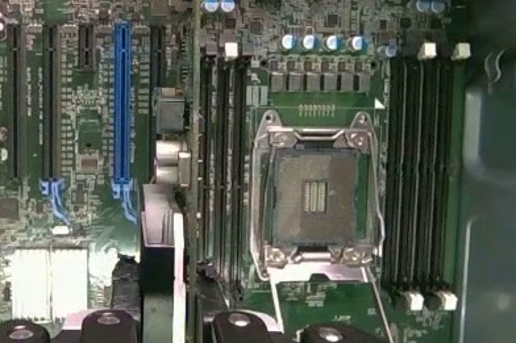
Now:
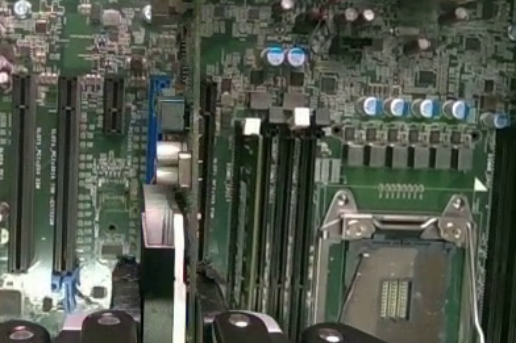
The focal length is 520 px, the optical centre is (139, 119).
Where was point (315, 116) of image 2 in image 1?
[242, 48]
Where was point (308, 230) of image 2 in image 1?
[243, 143]
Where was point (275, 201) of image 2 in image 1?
[217, 121]
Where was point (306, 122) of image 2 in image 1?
[235, 54]
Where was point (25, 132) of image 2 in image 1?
[18, 69]
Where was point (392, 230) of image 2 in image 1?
[310, 141]
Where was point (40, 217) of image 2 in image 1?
[31, 138]
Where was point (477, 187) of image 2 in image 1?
[376, 105]
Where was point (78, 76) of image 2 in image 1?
[58, 25]
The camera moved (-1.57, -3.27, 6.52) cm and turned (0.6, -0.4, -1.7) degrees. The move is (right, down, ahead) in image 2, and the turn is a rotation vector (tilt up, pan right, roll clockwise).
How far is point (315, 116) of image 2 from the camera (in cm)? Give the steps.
Match in image 1: (242, 48)
Lens distortion: small
Without the rotation = (242, 48) rotated by (-0.6, 0.4, 1.7) degrees = (248, 57)
Parallax in x = 248 - 315 = -67 px
Pixels from centre = 248 - 139 = 109 px
Depth = (focal length * move right - pixels from centre * move ahead) / parallax = (520 * (-1.57) - 109 * 6.52) / (-67) = (-816.4 - 710.68) / (-67) = -1527.08 / (-67) = 22.8 cm
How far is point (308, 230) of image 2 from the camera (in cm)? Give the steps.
Match in image 1: (243, 143)
Lens distortion: small
Without the rotation = (243, 143) rotated by (-0.6, 0.4, 1.7) degrees = (246, 152)
Parallax in y = 152 - 230 = -78 px
Pixels from centre = 152 - 119 = 33 px
Depth = (focal length * move down - pixels from centre * move ahead) / parallax = (520 * (-3.27) - 33 * 6.52) / (-78) = (-1700.4 - 215.16) / (-78) = -1915.56 / (-78) = 24.6 cm
